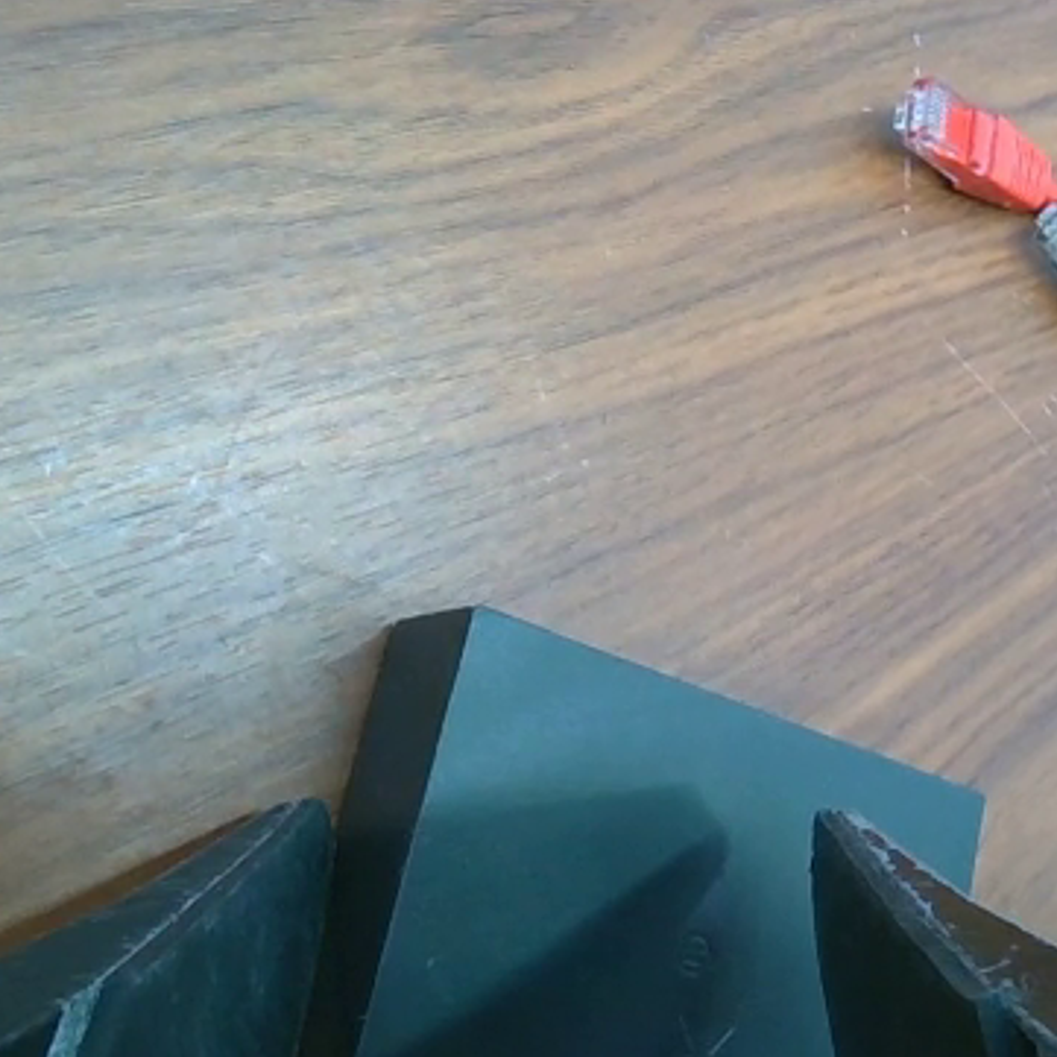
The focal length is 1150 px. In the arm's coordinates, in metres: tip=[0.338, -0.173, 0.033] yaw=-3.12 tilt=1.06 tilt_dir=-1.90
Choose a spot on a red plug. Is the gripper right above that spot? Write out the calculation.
Red plug: pixel (967, 144)
Going straight down, the gripper lands at: (567, 832)
Error right in the image ≈ 0.100 m
Error up in the image ≈ 0.135 m
Image right, in the arm's axes = (cos(yaw), sin(yaw)) = (cos(-3.12), sin(-3.12)) = (-1.000, -0.022)
Image up, in the arm's axes = (-sin(yaw), cos(yaw)) = (0.022, -1.000)
Move = error right × image right + error up × image up = 0.100 × (-1.000, -0.022) + 0.135 × (0.022, -1.000) = (-0.097, -0.137) m
New position = tip + move = (0.338, -0.173) + (-0.097, -0.137) = (0.241, -0.310) m
Distance to move = √((-0.097)² + (-0.137)²) = 0.168 m
Lined up (within 0.02 m)? 0.168 ≥ 0.02, so no
